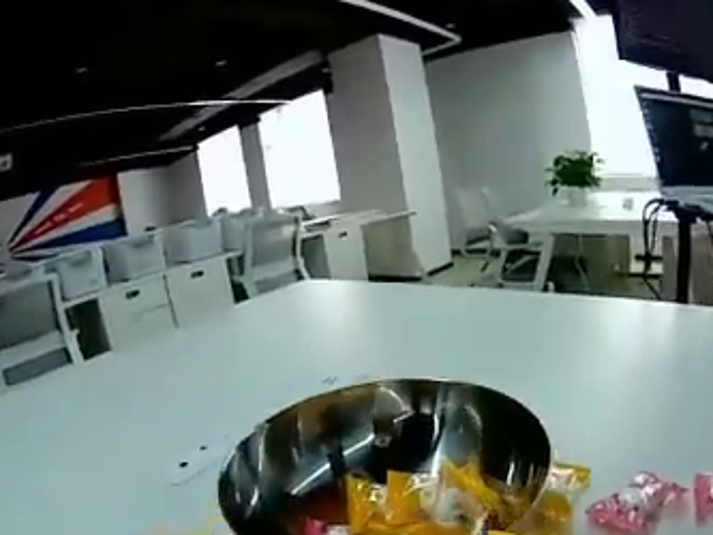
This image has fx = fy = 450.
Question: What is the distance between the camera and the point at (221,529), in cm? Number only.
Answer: 30.8

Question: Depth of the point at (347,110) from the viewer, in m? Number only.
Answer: 4.559

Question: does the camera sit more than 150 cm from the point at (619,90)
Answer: yes

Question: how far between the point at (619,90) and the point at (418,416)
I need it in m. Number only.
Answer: 4.669

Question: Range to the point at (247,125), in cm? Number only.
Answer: 600.0

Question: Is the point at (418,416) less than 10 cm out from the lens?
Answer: no

